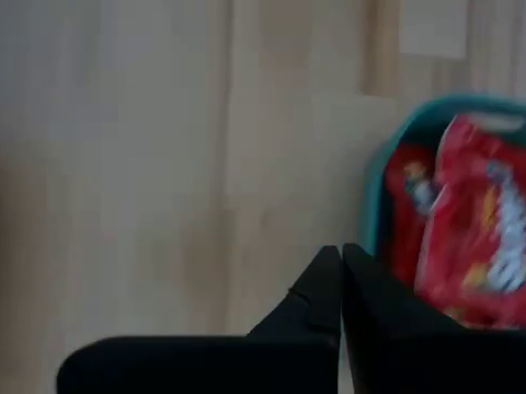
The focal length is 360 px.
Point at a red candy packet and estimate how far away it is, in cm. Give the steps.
Location: (492, 267)
Edge pixels: (489, 315), (518, 148)
Span in the image = √((518 - 489)² + (315 - 148)²) = 169 px
Actual span ≈ 7.7 cm
Distance = focal length · actual span / span in the image = 360 · 7.7 / 169 = 16.4 cm
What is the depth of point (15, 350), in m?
0.167
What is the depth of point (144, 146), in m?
0.177
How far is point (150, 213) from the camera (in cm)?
17.7
